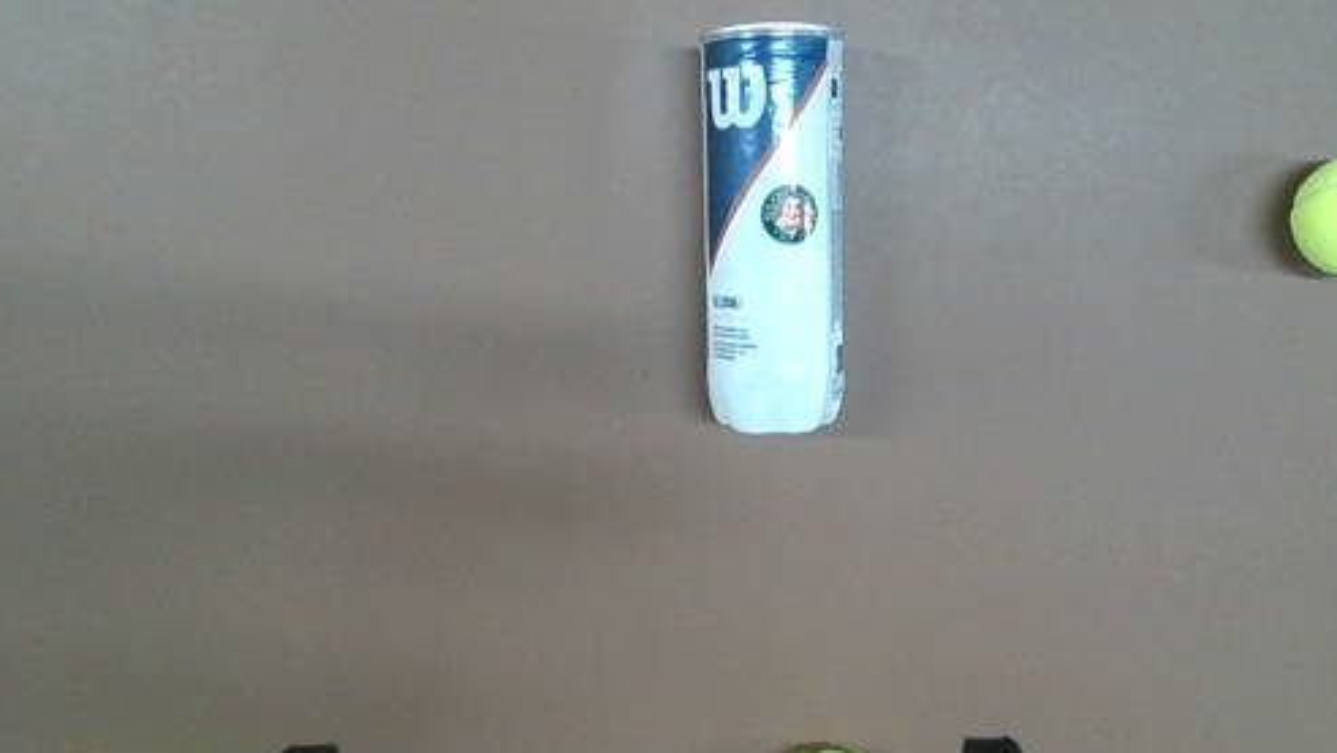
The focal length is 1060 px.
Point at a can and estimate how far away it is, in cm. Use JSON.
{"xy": [775, 72], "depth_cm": 52.8}
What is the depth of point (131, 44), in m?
0.589
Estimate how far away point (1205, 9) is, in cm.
58.1
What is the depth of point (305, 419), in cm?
62.8
